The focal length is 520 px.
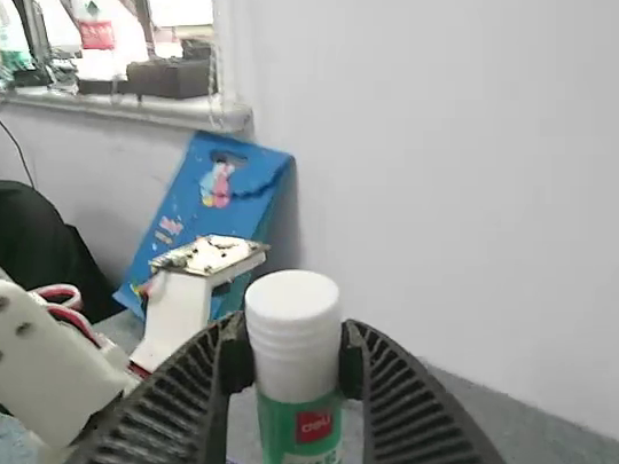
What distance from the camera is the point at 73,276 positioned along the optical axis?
0.896 meters

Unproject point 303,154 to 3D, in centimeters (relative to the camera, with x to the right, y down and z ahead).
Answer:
(-0.8, -9.9, 65.4)

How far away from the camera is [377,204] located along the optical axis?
1.957ft

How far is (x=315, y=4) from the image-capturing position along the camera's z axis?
1.907 feet

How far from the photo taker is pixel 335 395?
0.400 feet

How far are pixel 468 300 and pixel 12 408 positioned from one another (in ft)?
1.558

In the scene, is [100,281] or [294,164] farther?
[100,281]

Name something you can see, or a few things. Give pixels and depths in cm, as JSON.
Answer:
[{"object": "blue paper bag", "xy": [209, 211], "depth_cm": 70.3}, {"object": "green glue stick", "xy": [291, 343], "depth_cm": 11.1}]

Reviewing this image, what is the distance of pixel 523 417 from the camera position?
1.679 feet

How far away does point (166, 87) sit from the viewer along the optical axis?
0.840 metres

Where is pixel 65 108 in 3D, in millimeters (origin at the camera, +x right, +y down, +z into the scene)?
(-489, -249, 1064)

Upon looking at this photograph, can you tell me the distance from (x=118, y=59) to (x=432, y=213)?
77.0 cm

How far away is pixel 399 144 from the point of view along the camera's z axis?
55.5 cm

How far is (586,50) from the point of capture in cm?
41.4

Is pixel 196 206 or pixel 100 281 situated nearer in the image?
pixel 196 206

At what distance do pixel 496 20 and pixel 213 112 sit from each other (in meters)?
0.401

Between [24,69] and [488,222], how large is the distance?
124.4 cm

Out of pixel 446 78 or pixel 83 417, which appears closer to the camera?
pixel 83 417
